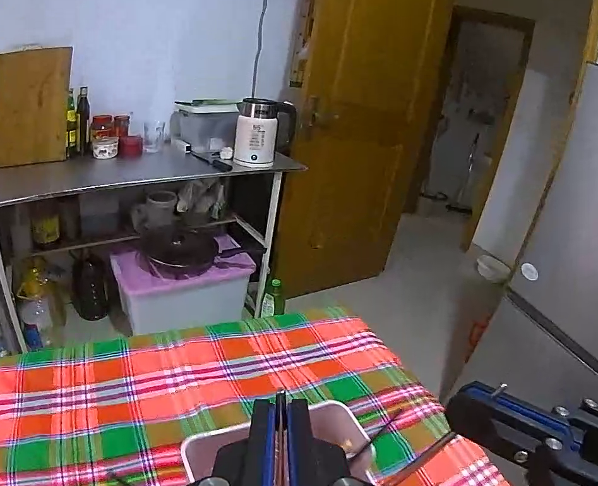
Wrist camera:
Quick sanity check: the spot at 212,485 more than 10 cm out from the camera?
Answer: No.
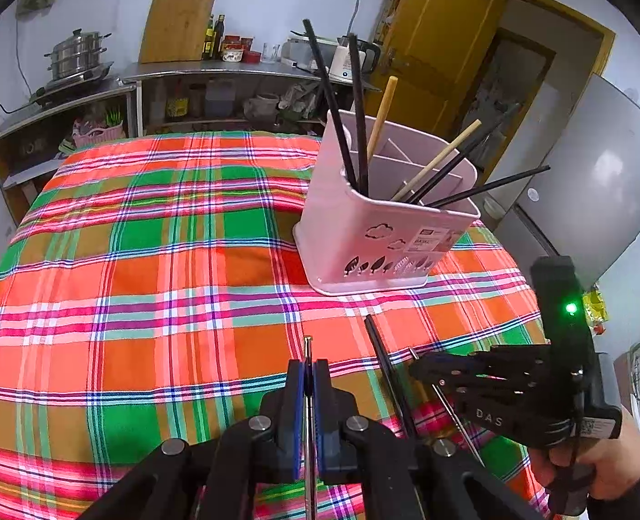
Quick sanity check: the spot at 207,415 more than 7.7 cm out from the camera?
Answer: Yes.
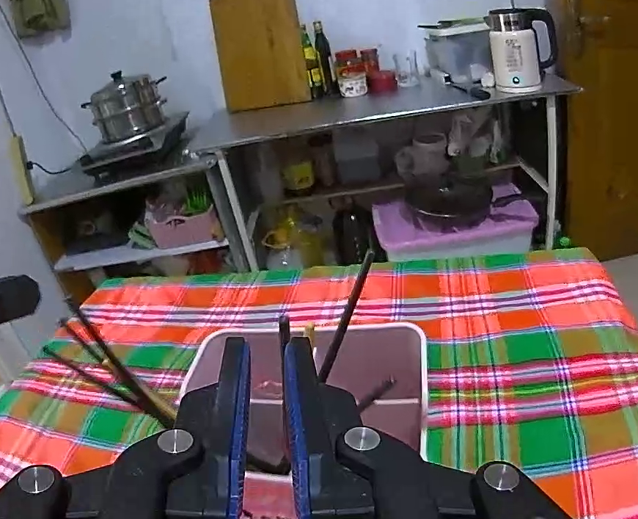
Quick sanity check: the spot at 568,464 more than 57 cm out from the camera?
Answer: No.
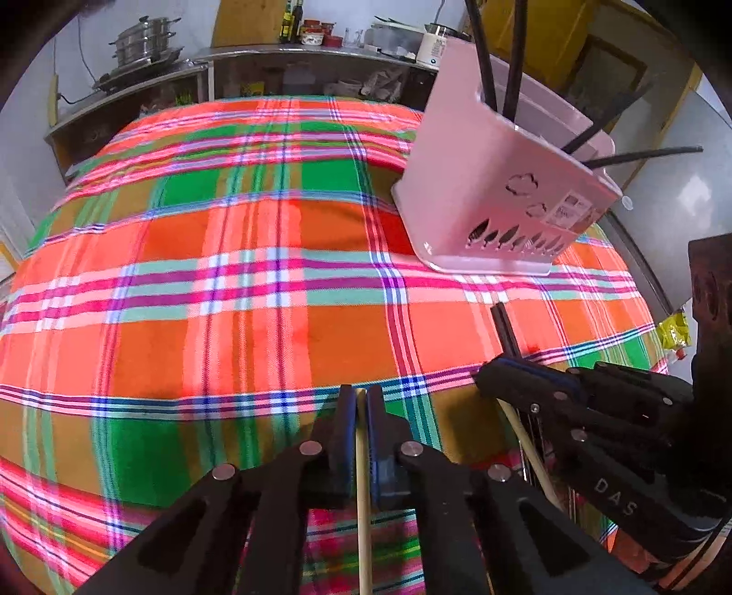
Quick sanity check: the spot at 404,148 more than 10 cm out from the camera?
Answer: Yes.
